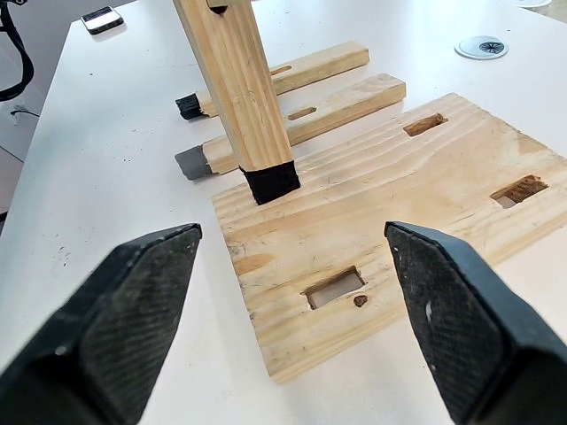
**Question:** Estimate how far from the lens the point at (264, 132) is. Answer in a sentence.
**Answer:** The depth is 17.6cm.

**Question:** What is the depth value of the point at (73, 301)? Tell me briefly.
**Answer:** Roughly 5.5cm from the viewpoint.

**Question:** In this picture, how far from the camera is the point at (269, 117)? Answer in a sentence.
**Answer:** It's about 17.3cm away.

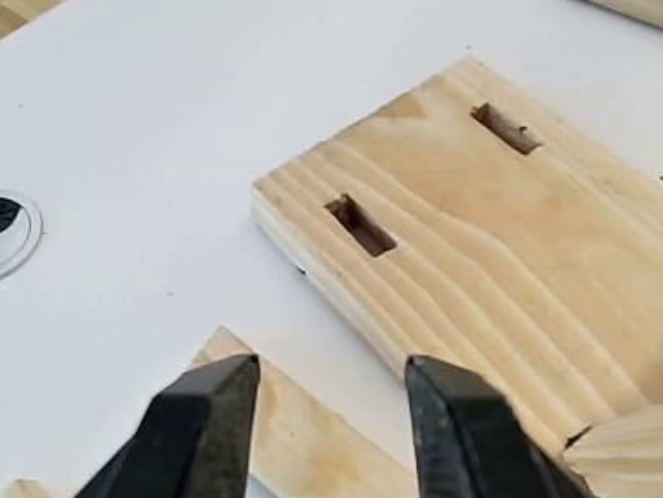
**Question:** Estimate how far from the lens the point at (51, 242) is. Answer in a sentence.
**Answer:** The depth is 25.8cm.

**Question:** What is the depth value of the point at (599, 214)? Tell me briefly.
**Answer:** Roughly 21.3cm from the viewpoint.

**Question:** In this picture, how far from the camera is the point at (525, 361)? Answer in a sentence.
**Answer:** It's about 17.4cm away.

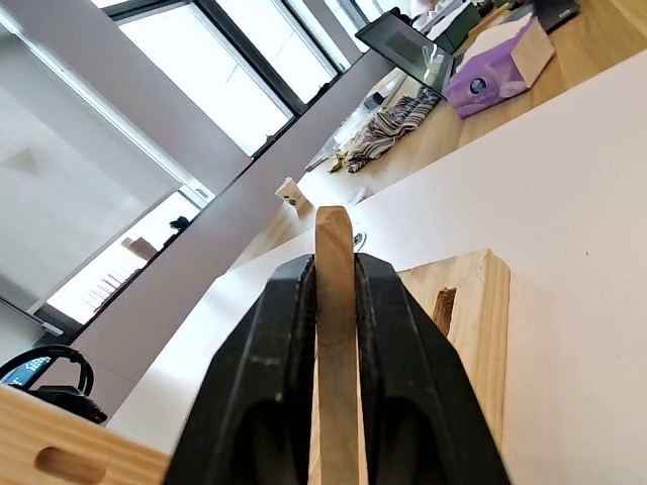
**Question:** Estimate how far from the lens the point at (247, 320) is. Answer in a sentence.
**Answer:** The depth is 6.7cm.

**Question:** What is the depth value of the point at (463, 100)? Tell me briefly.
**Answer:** Roughly 48.1cm from the viewpoint.

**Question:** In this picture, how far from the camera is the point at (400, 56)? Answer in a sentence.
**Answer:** It's about 69.2cm away.

